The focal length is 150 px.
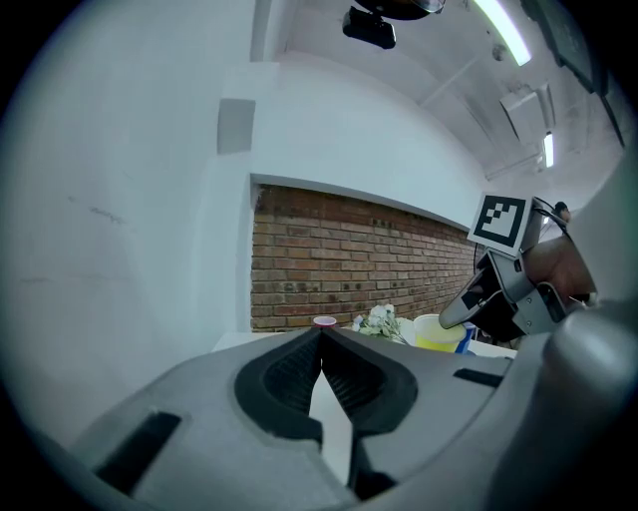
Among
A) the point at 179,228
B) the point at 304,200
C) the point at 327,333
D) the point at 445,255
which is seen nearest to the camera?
the point at 327,333

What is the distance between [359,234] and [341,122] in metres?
0.724

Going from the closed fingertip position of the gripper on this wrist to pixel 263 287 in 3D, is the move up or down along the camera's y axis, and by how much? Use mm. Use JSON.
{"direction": "down", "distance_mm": 109}

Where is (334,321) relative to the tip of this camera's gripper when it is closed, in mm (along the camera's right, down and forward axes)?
(42, 166, 355)

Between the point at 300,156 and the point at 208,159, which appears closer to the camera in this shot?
the point at 208,159

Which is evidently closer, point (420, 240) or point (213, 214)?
point (213, 214)

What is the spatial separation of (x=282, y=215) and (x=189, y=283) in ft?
1.739

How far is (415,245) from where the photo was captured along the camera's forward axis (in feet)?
3.429

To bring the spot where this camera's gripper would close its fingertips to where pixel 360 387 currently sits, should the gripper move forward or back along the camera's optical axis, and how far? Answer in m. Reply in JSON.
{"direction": "back", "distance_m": 0.047}

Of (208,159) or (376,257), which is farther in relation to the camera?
(376,257)

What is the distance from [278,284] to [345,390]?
27.13 inches

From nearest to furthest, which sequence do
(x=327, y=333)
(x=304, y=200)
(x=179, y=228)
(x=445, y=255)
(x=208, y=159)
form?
(x=327, y=333) → (x=179, y=228) → (x=208, y=159) → (x=304, y=200) → (x=445, y=255)

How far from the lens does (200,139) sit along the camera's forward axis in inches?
13.75

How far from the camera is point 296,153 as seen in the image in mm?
652

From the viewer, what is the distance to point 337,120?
0.748 meters

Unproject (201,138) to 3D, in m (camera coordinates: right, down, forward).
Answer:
(-0.398, -0.396, 0.354)

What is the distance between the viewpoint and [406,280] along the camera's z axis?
978mm

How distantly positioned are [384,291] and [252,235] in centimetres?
84.7

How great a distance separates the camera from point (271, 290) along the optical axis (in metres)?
0.711

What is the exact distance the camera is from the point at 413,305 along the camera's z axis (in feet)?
3.223

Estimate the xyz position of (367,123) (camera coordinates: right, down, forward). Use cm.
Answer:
(33.6, -92.1, 82.7)

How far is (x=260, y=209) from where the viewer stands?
73.4 cm

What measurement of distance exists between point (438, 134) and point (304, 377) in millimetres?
2415

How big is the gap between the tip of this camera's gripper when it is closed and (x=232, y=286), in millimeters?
492

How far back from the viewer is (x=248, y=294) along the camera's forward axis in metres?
0.664

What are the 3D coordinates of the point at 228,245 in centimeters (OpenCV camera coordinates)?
(-32.5, -3.5, 49.3)

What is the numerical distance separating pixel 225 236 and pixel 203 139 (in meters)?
0.362
